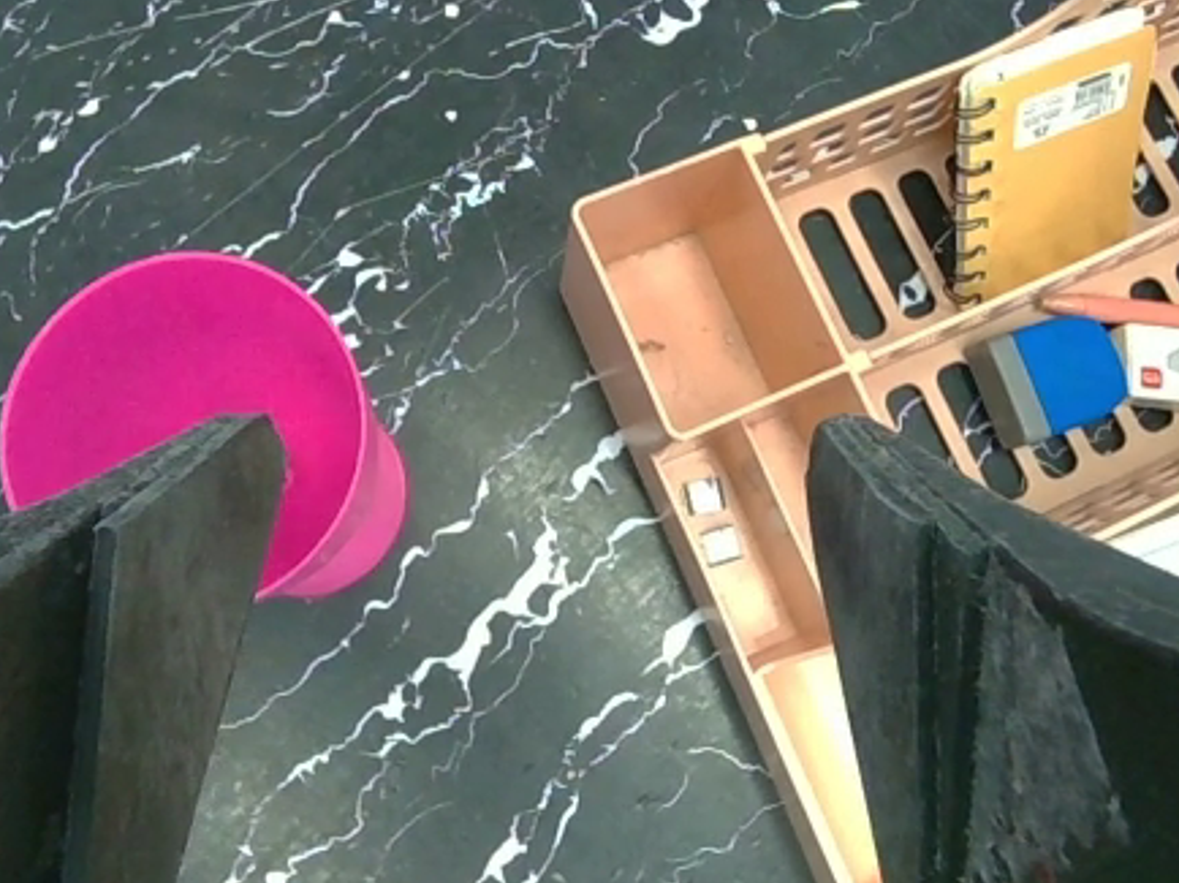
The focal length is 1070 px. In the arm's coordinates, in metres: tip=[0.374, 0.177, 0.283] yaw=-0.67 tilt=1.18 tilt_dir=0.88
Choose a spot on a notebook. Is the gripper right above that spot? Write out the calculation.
Notebook: pixel (1052, 112)
Spot straight below the gripper: (514, 564)
Offset right in the image ≈ 0.191 m
Offset up in the image ≈ 0.154 m
Image right, in the arm's axes = (cos(yaw), sin(yaw)) = (cos(-0.67), sin(-0.67)) = (0.784, -0.621)
Image up, in the arm's axes = (-sin(yaw), cos(yaw)) = (0.621, 0.784)
Move = offset right · image right + offset up · image up = 0.191 · (0.784, -0.621) + 0.154 · (0.621, 0.784) = (0.245, 0.002) m
Target = tip + move = (0.374, 0.177) + (0.245, 0.002) = (0.619, 0.179) m
Distance to move = √(0.245² + 0.002²) = 0.245 m
Lined up (within 0.02 m)? 0.245 ≥ 0.02, so no
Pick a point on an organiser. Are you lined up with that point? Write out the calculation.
Organiser: pixel (756, 289)
Spot straight below the gripper: (514, 564)
Offset right in the image ≈ 0.087 m
Offset up in the image ≈ 0.095 m
Image right, in the arm's axes = (cos(yaw), sin(yaw)) = (cos(-0.67), sin(-0.67)) = (0.784, -0.621)
Image up, in the arm's axes = (-sin(yaw), cos(yaw)) = (0.621, 0.784)
Move = offset right · image right + offset up · image up = 0.087 · (0.784, -0.621) + 0.095 · (0.621, 0.784) = (0.127, 0.020) m
Target = tip + move = (0.374, 0.177) + (0.127, 0.020) = (0.501, 0.197) m
Distance to move = √(0.127² + 0.020²) = 0.129 m
Lined up (within 0.02 m)? 0.129 ≥ 0.02, so no
